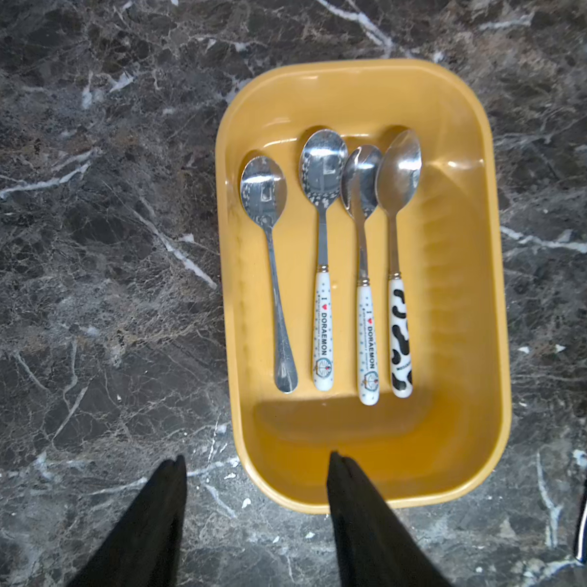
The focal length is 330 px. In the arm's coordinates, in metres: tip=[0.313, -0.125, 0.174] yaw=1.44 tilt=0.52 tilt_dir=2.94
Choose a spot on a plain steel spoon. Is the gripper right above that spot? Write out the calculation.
Plain steel spoon: at (261, 178)
Going straight down, the gripper lands at: (245, 382)
Error right in the picture: about 0.012 m
Error up in the picture: about 0.128 m
Picture right, in the arm's axes = (cos(yaw), sin(yaw)) = (cos(1.44), sin(1.44)) = (0.130, 0.991)
Picture up, in the arm's axes = (-sin(yaw), cos(yaw)) = (-0.991, 0.130)
Move = error right * picture right + error up * picture up = 0.012 * (0.130, 0.991) + 0.128 * (-0.991, 0.130) = (-0.125, 0.029) m
Goal = tip + move = (0.313, -0.125) + (-0.125, 0.029) = (0.188, -0.096) m
Distance to move = sqrt((-0.125)^2 + 0.029^2) = 0.128 m
Lined up (within 0.02 m)? 0.128 >= 0.02, so no
